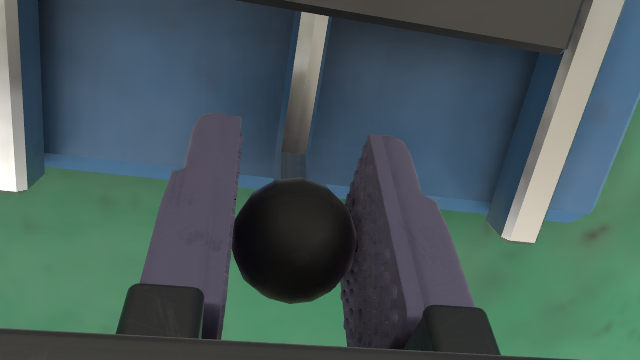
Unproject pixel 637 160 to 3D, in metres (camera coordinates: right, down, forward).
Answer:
(0.141, -0.009, 0.218)

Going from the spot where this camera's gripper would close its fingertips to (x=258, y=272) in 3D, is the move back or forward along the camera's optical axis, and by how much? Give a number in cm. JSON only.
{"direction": "back", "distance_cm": 2.6}

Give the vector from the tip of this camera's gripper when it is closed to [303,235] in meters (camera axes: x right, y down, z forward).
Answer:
(0.004, 0.011, -0.028)

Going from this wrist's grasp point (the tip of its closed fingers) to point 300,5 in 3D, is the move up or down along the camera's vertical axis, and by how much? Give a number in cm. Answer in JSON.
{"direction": "up", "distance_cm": 4.3}

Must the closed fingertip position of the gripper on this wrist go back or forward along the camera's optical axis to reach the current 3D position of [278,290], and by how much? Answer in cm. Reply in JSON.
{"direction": "back", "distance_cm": 2.5}

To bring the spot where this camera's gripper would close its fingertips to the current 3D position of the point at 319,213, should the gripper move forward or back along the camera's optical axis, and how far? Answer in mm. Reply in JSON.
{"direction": "back", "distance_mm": 25}

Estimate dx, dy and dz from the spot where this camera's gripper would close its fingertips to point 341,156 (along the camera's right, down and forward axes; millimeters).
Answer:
(14, -8, 28)

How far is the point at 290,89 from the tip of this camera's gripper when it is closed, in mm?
25

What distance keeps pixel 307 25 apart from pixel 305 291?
67mm

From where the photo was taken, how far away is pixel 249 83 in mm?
146

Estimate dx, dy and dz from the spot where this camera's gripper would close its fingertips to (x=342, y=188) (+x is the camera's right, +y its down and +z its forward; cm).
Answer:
(1.5, 0.3, 3.4)

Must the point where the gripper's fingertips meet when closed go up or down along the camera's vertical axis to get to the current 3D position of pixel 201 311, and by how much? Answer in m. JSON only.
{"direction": "down", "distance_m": 0.020}

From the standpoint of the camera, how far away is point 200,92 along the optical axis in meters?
0.15

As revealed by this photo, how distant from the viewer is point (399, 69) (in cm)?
15.0

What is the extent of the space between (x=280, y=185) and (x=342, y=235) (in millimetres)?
18

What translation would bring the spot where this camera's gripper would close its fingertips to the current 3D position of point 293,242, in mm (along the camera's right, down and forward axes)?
(1, 13, -29)

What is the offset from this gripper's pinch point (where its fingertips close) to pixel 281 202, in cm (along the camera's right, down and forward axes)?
(-0.1, 0.5, -2.5)

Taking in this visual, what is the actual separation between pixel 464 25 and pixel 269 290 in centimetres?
8.3

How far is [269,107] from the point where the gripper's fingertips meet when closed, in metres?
0.03

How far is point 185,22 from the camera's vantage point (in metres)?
0.14
